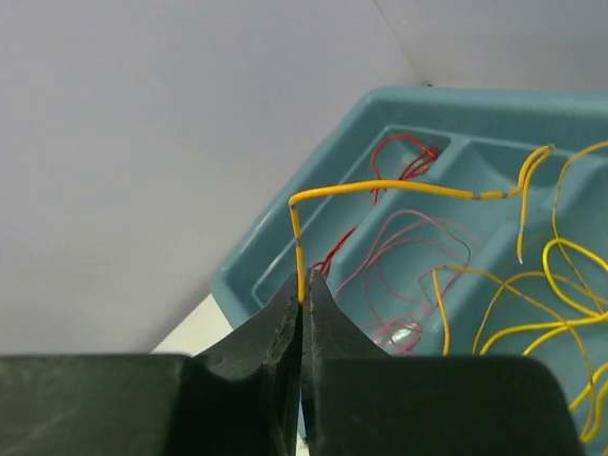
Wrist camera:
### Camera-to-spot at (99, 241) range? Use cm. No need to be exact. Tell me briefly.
57 cm, roughly.

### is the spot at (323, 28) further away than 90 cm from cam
no

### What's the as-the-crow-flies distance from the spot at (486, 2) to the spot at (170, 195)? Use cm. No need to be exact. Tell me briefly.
Roughly 43 cm in a straight line.

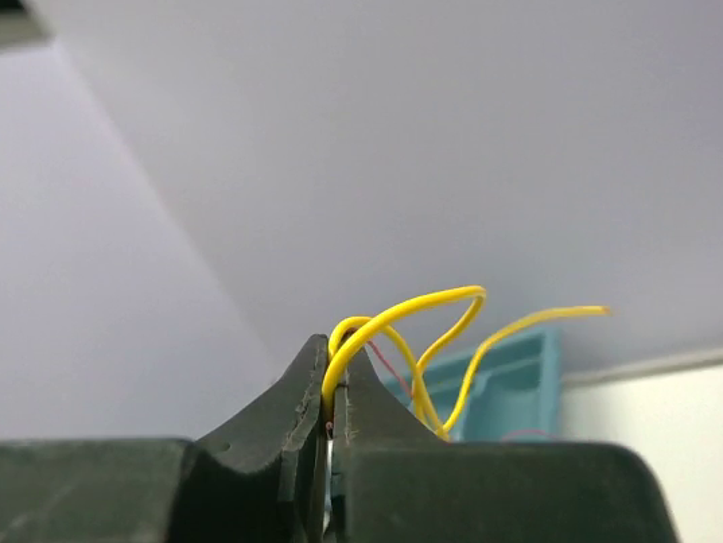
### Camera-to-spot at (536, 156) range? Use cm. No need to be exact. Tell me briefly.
68 cm, roughly.

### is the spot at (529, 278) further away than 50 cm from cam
yes

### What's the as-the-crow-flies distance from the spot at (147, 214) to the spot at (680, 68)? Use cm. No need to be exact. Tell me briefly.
Roughly 89 cm in a straight line.

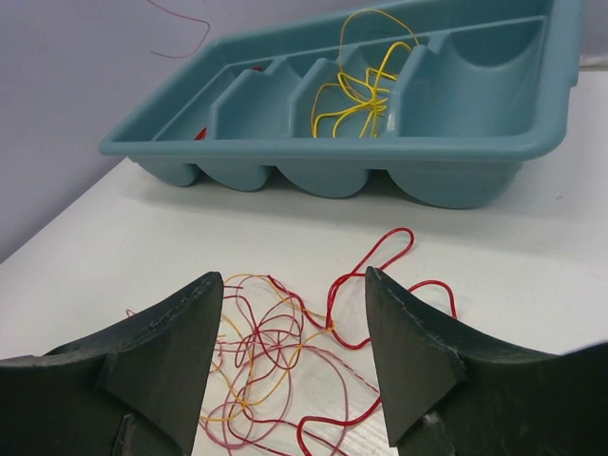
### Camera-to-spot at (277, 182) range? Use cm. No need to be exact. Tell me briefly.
45 cm, roughly.

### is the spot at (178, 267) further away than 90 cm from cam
no

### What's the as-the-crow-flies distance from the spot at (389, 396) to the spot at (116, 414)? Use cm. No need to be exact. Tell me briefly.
Roughly 7 cm in a straight line.

